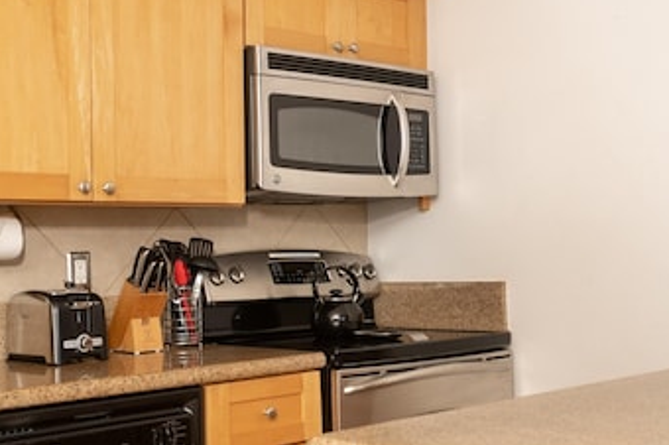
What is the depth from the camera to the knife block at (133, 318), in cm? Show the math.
Opposite edges: (129, 282), (129, 354)
True span parallel to the image plane: about 19.4 cm
Span in pixels = 354 - 282 = 72 px
Focal length: about 1100 px
Depth = focal length * true span / span in pixels = 1100 * 19.4 / 72 = 296.4 cm
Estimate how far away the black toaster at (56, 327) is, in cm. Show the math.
Opposite edges: (5, 327), (107, 327)
True span parallel to the image plane: about 25.8 cm
Span in pixels = 107 - 5 = 102 px
Depth = focal length * true span / span in pixels = 1100 * 25.8 / 102 = 278.2 cm
